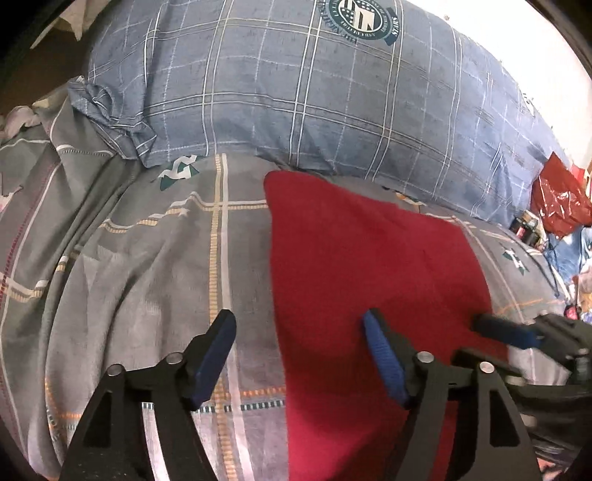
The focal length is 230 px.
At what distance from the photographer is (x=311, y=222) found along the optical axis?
16.8 centimetres

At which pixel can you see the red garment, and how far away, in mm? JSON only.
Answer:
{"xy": [370, 281], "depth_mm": 141}

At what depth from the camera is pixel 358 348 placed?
0.367 feet

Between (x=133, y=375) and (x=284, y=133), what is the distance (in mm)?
374

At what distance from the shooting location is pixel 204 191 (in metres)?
0.270

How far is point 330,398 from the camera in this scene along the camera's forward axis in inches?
3.75

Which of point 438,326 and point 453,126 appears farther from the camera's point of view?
point 453,126

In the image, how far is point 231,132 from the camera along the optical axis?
333mm

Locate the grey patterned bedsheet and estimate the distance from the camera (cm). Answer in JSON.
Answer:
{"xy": [147, 281], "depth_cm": 16.9}

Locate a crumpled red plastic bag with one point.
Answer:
[558, 207]

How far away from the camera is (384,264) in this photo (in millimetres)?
151

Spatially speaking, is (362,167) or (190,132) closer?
(190,132)

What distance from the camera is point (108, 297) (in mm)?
149

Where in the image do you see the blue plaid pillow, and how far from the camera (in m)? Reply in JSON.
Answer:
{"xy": [315, 96], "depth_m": 0.317}

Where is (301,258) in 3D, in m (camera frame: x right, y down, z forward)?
(0.003, 0.005, 0.147)

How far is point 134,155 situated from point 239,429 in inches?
16.17

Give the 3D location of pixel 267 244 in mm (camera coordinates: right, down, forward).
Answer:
(-30, -5, 229)

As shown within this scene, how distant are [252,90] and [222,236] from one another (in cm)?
25.0

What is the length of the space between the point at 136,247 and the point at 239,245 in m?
0.110

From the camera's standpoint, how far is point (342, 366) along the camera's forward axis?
0.106 meters

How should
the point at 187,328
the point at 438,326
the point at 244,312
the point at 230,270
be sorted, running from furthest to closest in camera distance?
the point at 230,270
the point at 244,312
the point at 187,328
the point at 438,326
